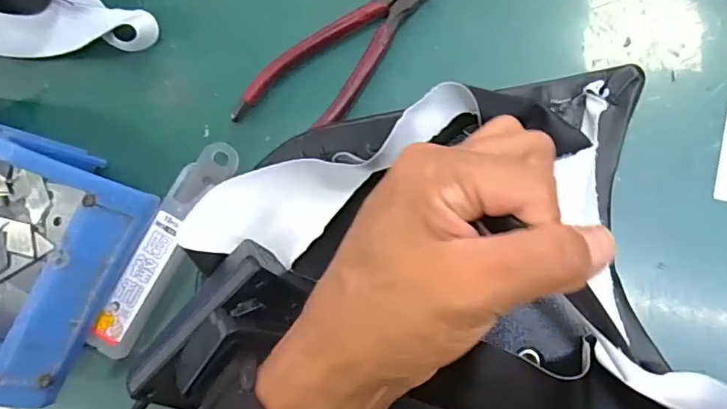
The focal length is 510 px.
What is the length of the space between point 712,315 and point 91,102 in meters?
0.370

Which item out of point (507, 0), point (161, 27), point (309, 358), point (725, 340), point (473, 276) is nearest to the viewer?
point (473, 276)

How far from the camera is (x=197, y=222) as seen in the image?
23.9 cm

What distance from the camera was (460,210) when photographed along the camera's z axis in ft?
0.526

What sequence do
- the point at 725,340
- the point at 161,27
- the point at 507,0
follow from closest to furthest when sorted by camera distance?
1. the point at 725,340
2. the point at 507,0
3. the point at 161,27

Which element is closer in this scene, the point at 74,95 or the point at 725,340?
the point at 725,340

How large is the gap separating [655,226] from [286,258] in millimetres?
194

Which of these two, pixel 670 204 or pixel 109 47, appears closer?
pixel 670 204

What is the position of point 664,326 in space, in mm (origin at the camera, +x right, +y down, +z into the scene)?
(158, 64, 255)

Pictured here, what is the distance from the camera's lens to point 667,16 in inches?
10.59

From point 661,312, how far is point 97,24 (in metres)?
0.363

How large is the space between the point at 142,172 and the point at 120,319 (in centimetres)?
8.1

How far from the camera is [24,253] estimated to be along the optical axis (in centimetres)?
30.9

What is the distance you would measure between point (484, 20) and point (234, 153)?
166mm

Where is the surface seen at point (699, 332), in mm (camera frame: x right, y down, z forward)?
(174, 66, 251)

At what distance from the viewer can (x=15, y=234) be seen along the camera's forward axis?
310 mm

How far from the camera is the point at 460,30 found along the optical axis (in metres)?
0.297

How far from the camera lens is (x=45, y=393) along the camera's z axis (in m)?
0.276

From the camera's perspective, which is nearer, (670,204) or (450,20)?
(670,204)

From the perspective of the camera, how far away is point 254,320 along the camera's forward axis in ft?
0.666

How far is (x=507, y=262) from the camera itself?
143mm

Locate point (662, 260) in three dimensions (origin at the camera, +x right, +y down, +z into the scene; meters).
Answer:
(0.160, 0.030, 0.259)

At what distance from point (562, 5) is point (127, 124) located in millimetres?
266
